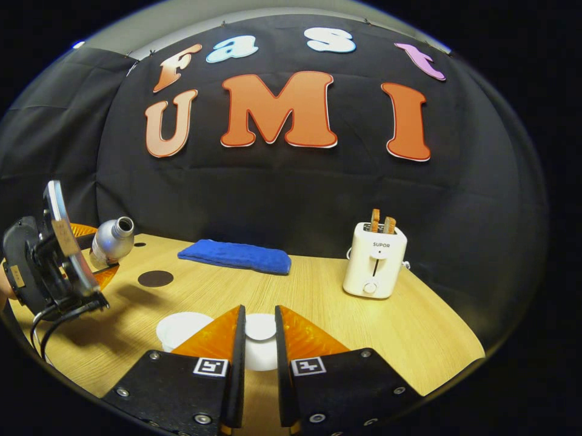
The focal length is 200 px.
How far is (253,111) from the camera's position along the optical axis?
50.1 centimetres

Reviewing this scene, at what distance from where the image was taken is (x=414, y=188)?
0.464m

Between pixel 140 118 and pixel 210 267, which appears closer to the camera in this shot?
pixel 210 267

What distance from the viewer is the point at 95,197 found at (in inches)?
23.68

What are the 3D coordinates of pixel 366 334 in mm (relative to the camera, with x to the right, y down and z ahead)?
(137, 214, 248)

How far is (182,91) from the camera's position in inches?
20.04

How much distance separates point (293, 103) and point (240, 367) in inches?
24.22

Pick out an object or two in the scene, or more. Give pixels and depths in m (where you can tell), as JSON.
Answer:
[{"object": "lid", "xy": [260, 327], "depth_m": 0.111}, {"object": "teacup", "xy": [180, 330]}]

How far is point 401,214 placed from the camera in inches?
19.68

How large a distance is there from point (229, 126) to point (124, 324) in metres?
0.647

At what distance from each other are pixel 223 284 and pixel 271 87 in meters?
0.649

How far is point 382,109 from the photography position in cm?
41.6

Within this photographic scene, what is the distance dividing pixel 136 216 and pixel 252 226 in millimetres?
587

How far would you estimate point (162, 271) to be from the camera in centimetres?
41.2

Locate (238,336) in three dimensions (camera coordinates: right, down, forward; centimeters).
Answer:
(-2.8, 8.0, 9.2)

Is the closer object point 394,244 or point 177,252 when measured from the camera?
point 394,244

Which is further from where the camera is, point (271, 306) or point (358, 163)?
point (358, 163)

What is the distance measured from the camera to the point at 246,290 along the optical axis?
0.390m
